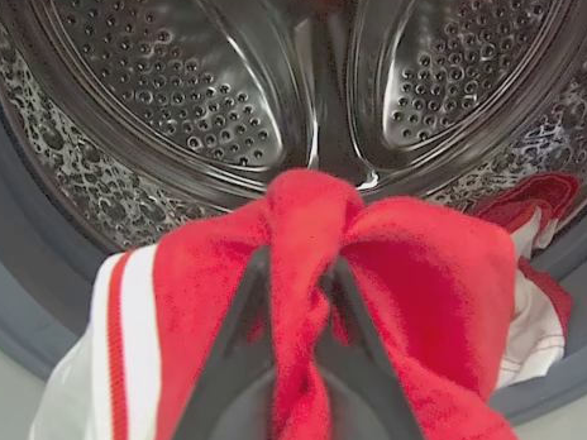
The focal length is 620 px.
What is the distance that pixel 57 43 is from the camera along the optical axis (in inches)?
21.44

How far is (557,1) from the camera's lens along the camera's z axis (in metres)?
0.522

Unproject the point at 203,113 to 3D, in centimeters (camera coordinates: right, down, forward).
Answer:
(-8.4, -10.0, 58.7)

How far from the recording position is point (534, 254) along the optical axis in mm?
315

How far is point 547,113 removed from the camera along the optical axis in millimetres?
530

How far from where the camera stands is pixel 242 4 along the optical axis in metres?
0.525

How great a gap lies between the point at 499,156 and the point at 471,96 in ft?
0.205

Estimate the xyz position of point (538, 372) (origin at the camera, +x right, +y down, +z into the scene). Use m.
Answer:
(0.107, 0.067, 0.269)

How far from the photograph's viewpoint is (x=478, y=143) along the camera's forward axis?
0.589 m

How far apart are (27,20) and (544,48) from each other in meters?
0.446

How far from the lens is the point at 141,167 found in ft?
1.904

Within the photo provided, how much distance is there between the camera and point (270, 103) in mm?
580

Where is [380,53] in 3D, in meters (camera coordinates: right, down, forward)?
(0.077, -0.146, 0.546)

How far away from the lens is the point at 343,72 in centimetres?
55.7
